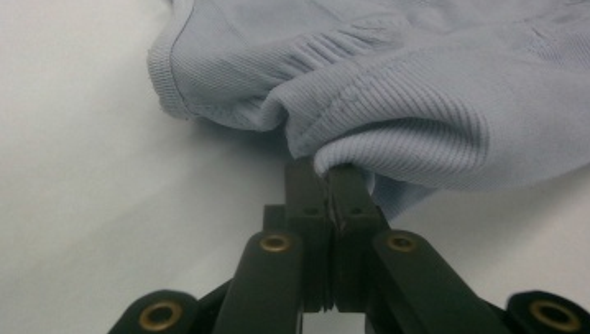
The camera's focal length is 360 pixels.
distance camera the surface at (110, 63)
Answer in a sentence.
Answer: Seen from the camera, the surface at (110, 63) lies at a depth of 18.0 cm.
Can you estimate how far the surface at (416, 106) is from the surface at (101, 79)? Answer in a sentence.
Answer: The distance from the surface at (101, 79) to the surface at (416, 106) is 15.4 cm.
The surface at (71, 216) or the surface at (101, 79): which one is nearer the camera? Answer in a sentence.
Answer: Comparing the surface at (71, 216) with the surface at (101, 79), the nearer to the camera is the surface at (71, 216).
